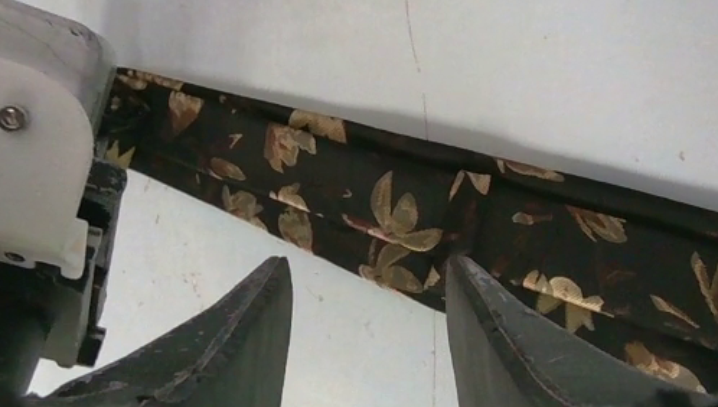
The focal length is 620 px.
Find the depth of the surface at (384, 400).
10.7 in
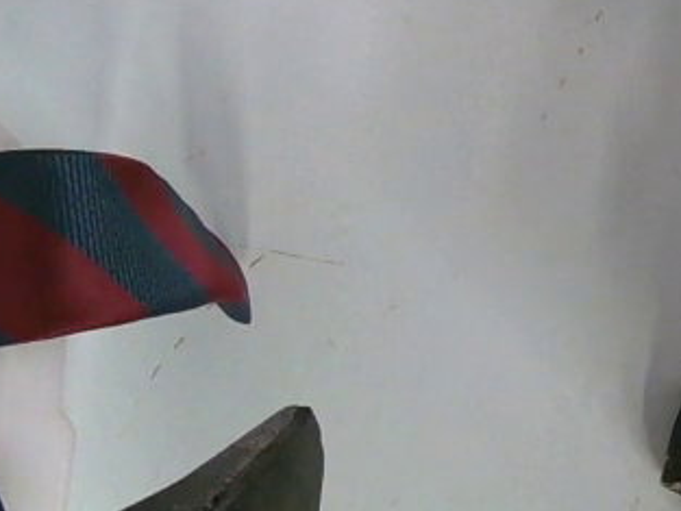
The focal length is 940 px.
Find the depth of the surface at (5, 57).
11.8 in
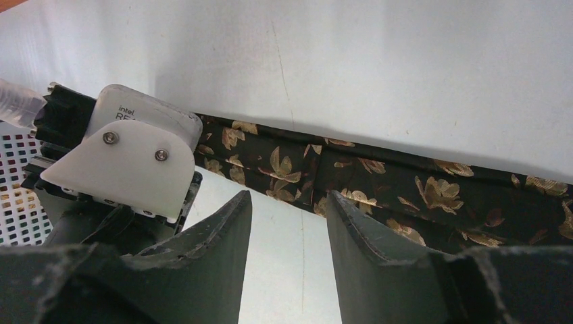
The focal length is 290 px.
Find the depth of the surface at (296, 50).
9.3 in
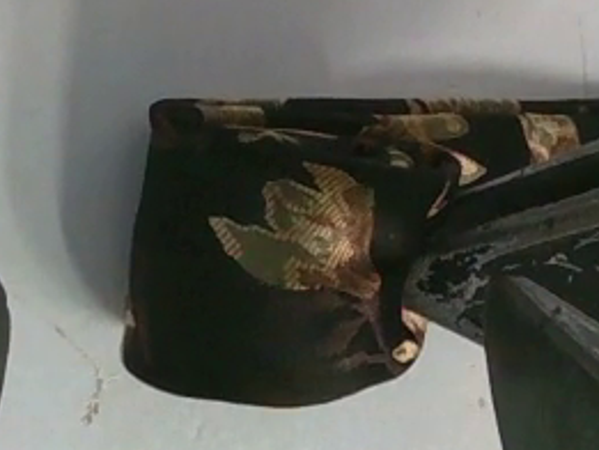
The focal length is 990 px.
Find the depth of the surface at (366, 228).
6.3 in
